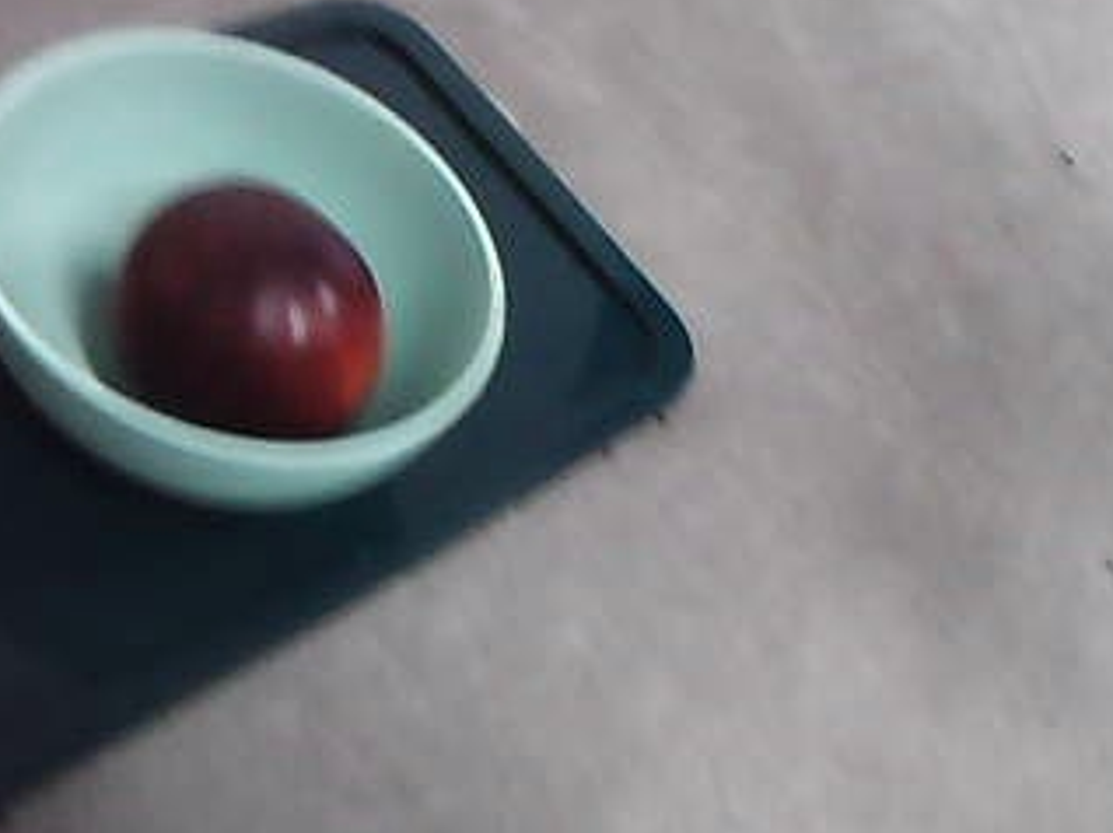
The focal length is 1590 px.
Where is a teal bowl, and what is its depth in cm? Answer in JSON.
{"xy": [134, 117], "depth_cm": 39.7}
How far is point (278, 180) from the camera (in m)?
0.423
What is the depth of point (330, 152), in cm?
41.8
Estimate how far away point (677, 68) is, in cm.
56.7
